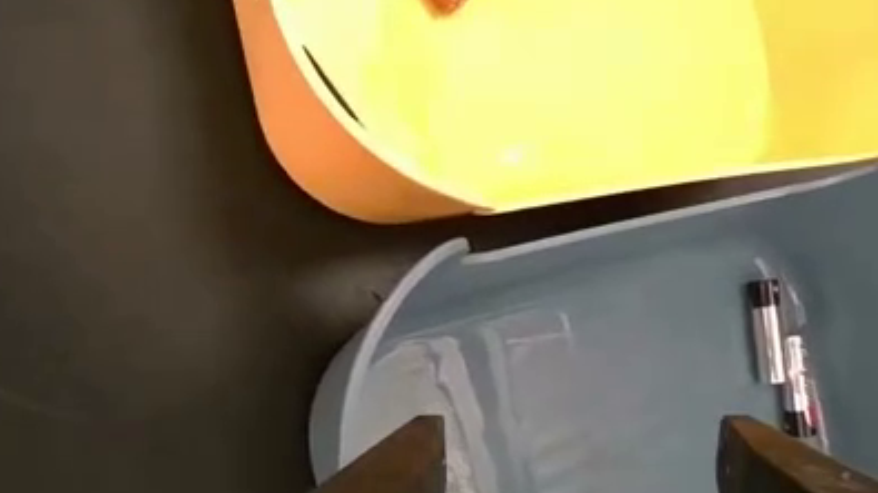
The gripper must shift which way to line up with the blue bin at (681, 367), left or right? right
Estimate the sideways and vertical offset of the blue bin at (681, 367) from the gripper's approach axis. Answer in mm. 66 to the right / 73 down
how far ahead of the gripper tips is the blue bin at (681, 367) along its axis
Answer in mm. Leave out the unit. 193
